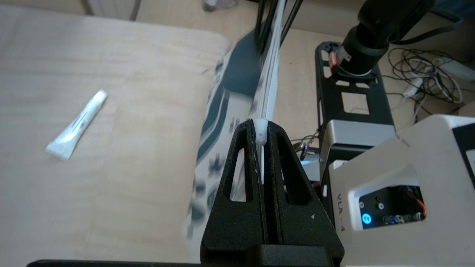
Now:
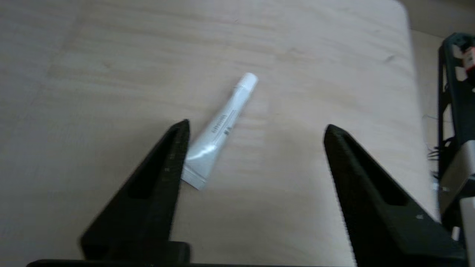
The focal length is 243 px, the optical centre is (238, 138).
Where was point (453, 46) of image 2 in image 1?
[322, 52]
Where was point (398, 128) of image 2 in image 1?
[203, 113]
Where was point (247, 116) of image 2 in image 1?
[102, 116]
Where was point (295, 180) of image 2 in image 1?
[129, 148]
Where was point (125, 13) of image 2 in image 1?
[24, 62]
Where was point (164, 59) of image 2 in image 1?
[50, 88]
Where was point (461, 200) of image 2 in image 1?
[329, 165]
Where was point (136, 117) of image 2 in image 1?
[29, 124]
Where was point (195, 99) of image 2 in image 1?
[69, 110]
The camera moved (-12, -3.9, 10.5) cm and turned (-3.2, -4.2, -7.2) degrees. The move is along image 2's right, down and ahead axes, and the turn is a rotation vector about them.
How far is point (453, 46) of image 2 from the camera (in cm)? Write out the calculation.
Match in image 1: (322, 52)
Lens distortion: small
Without the rotation = (322, 52) rotated by (3.2, 4.2, 7.2) degrees = (356, 47)
Shift in x = 356 - 453 = -97 px
Pixels from centre = 356 - 238 = 118 px
Depth = (focal length * move right - pixels from centre * move ahead) / shift = (243 * (-12) - 118 * 10.5) / (-97) = (-2916 - 1239) / (-97) = -4155 / (-97) = 42.8 cm
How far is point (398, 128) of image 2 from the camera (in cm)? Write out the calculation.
Match in image 1: (203, 113)
Lens distortion: small
Without the rotation = (203, 113) rotated by (3.2, 4.2, 7.2) degrees = (225, 96)
Shift in x = 225 - 398 = -173 px
Pixels from centre = 225 - 238 = -13 px
Depth = (focal length * move right - pixels from centre * move ahead) / shift = (243 * (-12) - (-13) * 10.5) / (-173) = (-2916 - (-136.5)) / (-173) = -2779.5 / (-173) = 16.1 cm
